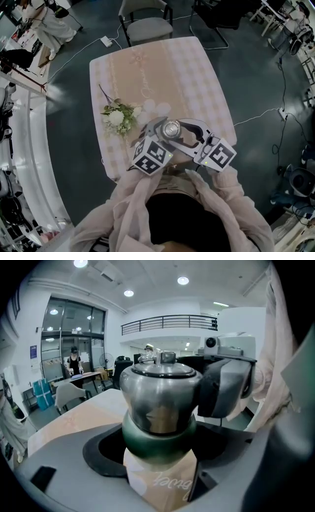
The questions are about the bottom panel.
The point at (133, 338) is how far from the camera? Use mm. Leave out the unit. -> 4153
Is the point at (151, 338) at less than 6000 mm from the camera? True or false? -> true
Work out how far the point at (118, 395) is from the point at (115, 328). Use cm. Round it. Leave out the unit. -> 557
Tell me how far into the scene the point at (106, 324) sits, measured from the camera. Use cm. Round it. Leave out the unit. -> 311
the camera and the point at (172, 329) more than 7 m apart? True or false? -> false
